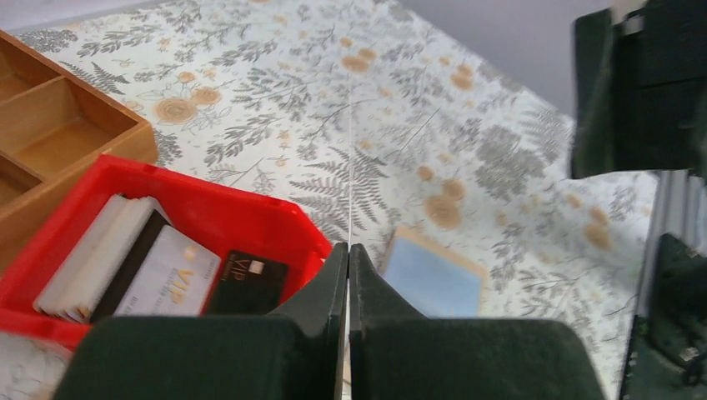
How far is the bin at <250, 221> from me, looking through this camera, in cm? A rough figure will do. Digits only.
27
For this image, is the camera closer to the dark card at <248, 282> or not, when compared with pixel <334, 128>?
Yes
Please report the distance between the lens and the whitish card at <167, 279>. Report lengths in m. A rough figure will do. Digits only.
0.26
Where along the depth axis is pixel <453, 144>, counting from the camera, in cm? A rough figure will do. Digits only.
49
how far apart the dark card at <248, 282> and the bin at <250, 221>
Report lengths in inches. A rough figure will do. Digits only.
2
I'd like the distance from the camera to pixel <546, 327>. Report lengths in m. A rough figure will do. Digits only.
0.03
